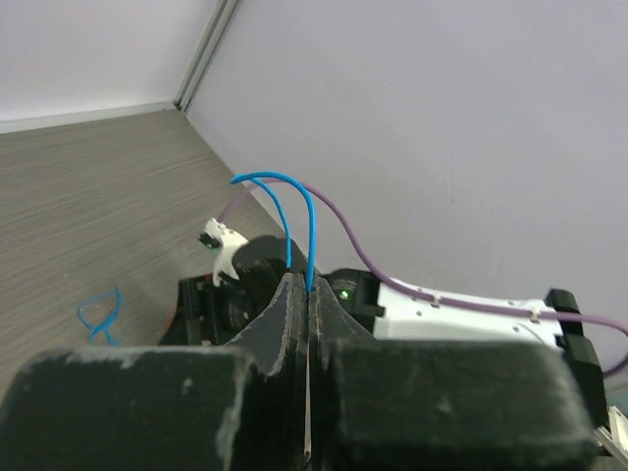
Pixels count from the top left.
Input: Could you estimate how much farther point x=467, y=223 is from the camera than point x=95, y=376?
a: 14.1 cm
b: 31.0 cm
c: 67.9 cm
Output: c
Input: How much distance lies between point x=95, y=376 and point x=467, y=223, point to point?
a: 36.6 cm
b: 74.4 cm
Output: b
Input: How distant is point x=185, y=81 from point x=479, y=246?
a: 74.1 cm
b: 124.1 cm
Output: a
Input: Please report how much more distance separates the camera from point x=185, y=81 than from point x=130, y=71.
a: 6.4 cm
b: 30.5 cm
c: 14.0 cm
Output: c
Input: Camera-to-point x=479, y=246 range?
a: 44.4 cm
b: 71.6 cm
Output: b
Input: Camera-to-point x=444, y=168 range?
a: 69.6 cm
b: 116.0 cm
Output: a
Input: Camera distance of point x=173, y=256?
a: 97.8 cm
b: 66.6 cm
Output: b
